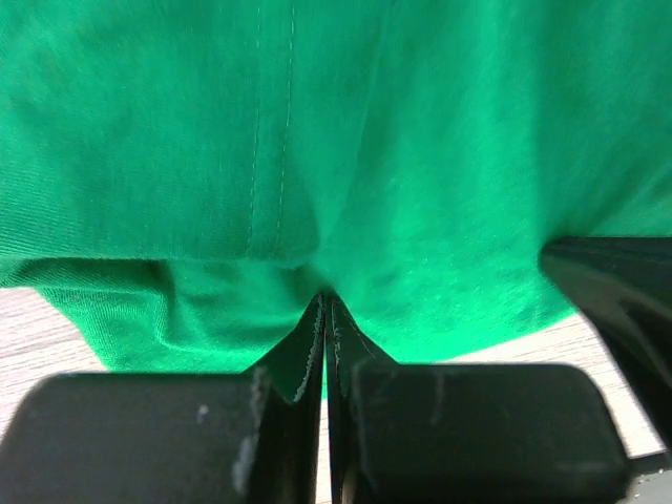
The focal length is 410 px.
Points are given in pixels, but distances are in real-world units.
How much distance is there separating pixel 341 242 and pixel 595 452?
109 mm

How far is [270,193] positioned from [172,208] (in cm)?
2.8

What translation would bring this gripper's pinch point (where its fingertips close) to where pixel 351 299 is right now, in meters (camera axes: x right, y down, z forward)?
(0.009, -0.002, 0.002)

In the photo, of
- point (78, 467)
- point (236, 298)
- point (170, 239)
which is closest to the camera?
point (78, 467)

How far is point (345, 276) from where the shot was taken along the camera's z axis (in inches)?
5.67

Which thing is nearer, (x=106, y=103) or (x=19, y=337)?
(x=106, y=103)

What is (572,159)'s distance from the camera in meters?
0.134

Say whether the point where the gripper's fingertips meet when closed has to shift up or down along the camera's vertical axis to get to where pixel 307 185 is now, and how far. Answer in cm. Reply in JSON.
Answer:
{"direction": "up", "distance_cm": 3.9}

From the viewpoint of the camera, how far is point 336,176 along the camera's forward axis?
4.88 inches

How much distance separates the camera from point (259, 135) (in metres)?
0.113

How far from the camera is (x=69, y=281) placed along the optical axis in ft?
0.417

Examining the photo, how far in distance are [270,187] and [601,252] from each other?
10.3cm

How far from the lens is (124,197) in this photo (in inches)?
4.52

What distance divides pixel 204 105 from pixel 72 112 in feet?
0.107

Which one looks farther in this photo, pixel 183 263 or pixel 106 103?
pixel 183 263

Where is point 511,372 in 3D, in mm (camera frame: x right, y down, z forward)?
(15, 10, 35)

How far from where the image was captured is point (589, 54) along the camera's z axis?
0.116m

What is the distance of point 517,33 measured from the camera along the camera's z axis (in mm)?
107

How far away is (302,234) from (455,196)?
50 millimetres

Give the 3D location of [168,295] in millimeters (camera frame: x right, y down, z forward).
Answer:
(-56, 14, 137)

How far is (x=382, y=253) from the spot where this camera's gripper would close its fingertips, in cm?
2.8

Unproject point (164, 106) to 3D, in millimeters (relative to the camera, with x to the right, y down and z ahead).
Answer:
(-44, -38, 105)

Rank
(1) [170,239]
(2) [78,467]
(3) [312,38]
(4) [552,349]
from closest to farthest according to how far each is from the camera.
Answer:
(2) [78,467], (3) [312,38], (1) [170,239], (4) [552,349]

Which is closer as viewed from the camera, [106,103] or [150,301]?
[106,103]

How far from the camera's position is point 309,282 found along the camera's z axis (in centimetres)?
14.4

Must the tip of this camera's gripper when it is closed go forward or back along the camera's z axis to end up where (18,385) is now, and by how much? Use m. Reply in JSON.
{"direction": "forward", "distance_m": 0.021}

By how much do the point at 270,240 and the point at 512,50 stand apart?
0.088 metres
